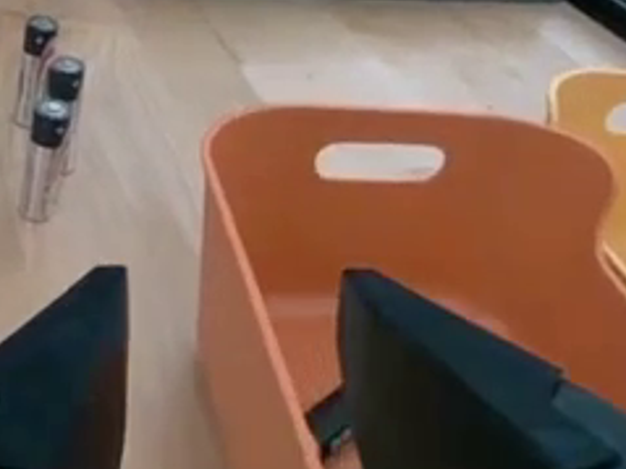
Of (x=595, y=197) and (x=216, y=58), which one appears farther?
(x=216, y=58)

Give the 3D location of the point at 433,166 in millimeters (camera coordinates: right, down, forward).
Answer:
(40, -24, 306)

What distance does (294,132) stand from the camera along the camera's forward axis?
0.900 ft

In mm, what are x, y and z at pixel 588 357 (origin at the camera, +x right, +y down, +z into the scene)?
(86, 38, 299)

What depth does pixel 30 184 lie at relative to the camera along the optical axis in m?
0.303

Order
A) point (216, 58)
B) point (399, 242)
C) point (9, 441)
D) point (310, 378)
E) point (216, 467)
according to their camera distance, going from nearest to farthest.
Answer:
1. point (9, 441)
2. point (216, 467)
3. point (310, 378)
4. point (399, 242)
5. point (216, 58)

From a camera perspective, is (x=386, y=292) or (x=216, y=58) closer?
(x=386, y=292)

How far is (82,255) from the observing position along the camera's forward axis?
1.005ft

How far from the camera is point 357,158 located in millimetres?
301

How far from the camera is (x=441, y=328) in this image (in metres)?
0.091

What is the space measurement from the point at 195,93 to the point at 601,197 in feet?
0.656

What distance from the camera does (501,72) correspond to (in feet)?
1.708

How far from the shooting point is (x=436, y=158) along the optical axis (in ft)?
1.006

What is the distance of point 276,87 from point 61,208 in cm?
15.5

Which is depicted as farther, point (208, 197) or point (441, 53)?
point (441, 53)

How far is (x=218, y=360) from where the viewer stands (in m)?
0.248

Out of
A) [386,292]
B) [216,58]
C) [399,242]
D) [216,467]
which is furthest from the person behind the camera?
[216,58]

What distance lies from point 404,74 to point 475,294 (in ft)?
0.635

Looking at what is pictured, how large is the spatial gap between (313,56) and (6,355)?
41.7cm

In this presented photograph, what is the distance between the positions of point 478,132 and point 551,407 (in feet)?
0.757

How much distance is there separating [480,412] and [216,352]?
0.600ft

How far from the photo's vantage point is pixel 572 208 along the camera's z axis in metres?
0.302

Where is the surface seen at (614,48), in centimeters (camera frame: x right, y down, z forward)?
(19.4, -12.4, 59.2)
